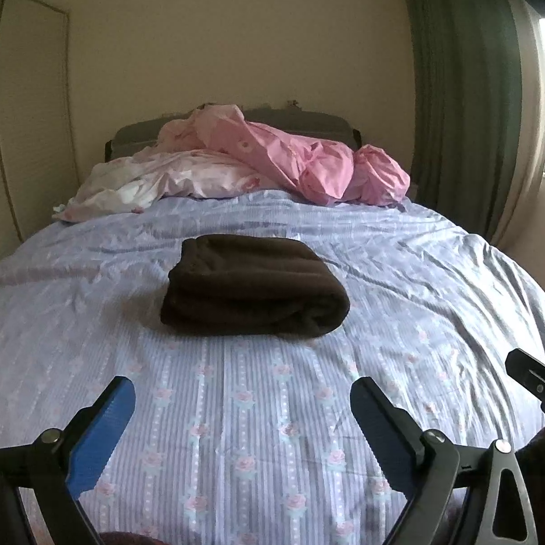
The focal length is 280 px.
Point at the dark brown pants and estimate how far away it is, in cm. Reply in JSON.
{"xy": [253, 287], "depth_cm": 36.4}
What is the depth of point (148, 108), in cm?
169.2
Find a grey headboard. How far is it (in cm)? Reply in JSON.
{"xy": [295, 117], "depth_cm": 170.4}
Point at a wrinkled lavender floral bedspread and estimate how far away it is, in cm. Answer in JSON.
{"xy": [268, 447], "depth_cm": 27.7}
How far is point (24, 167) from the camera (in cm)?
121.5
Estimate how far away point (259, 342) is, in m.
0.40
